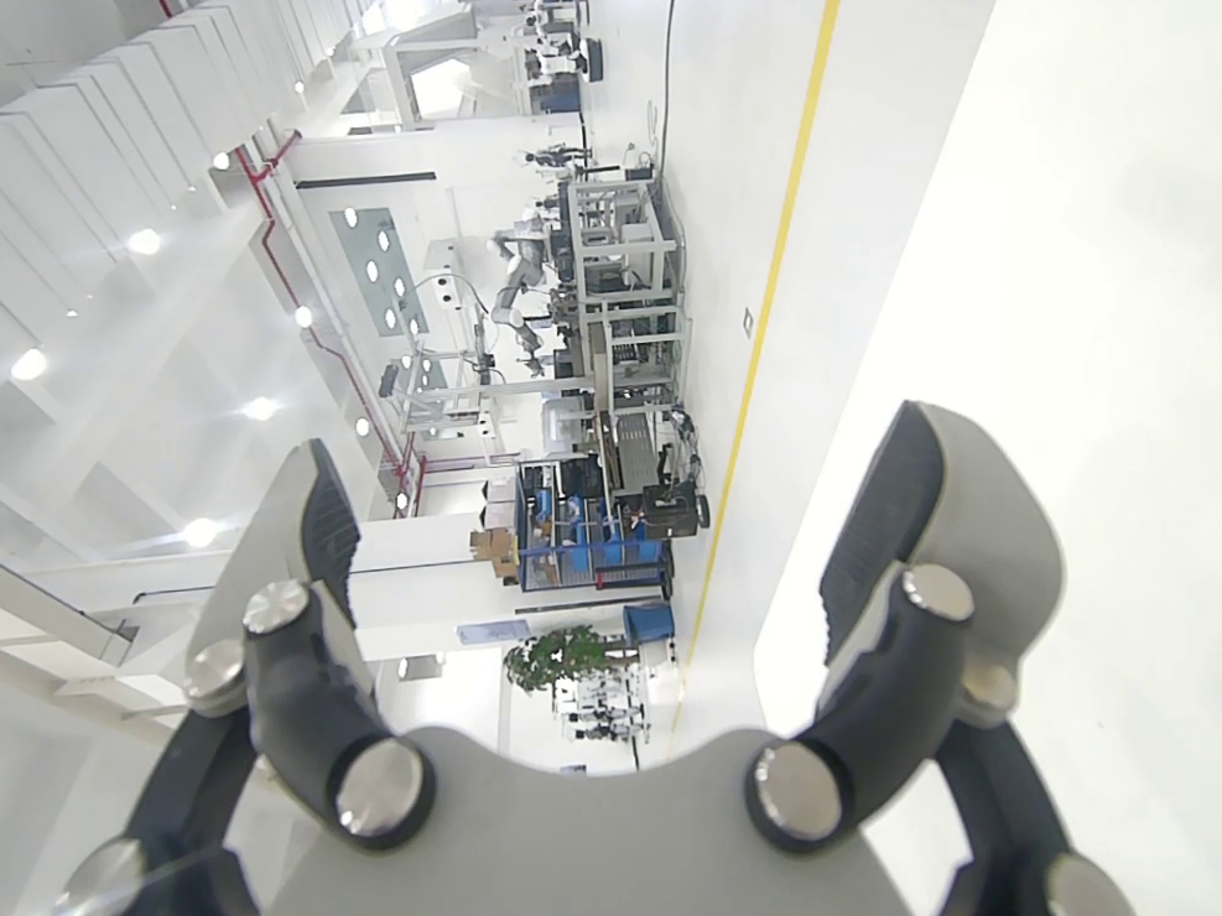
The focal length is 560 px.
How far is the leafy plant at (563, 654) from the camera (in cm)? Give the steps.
True span ≈ 113.0 cm
Endpoints: (507, 674), (606, 640)
Span in the image = √((606 - 507)² + (674 - 640)²) = 105 px
Depth = focal length · true span / span in the image = 560 · 113.0 / 105 = 602.7 cm
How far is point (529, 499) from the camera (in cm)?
548.8
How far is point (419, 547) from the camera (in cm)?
574.4
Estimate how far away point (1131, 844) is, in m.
0.242
